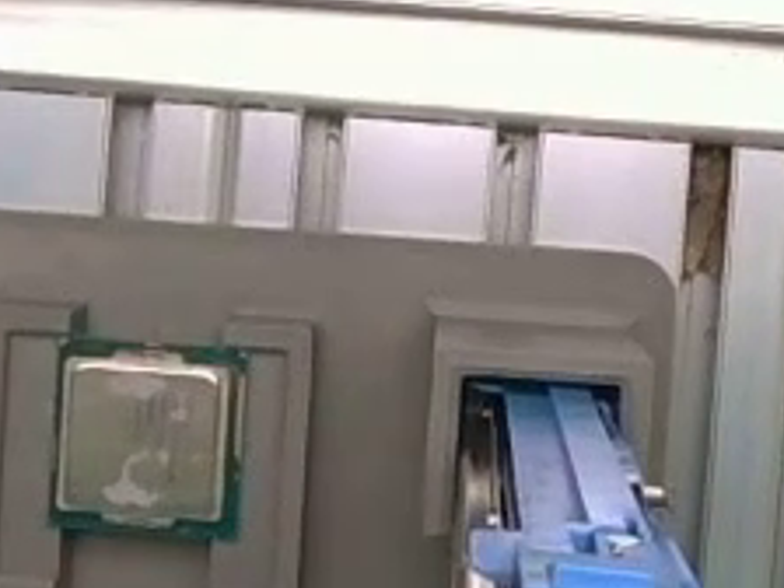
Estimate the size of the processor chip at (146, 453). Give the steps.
Real size ≈ 3.6 cm
Opposite edges: (144, 531), (151, 346)
Size in pixels = √((151 - 144)² + (531 - 346)²) = 185 px
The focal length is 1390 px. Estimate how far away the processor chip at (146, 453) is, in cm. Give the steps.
Distance = focal length · real size / size in pixels = 1390 · 3.6 / 185 = 27.0 cm
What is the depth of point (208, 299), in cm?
27.6
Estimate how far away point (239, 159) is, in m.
0.285
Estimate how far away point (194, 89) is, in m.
0.287
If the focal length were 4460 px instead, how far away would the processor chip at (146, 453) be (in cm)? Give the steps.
Distance = focal length · real size / size in pixels = 4460 · 3.6 / 185 = 86.8 cm
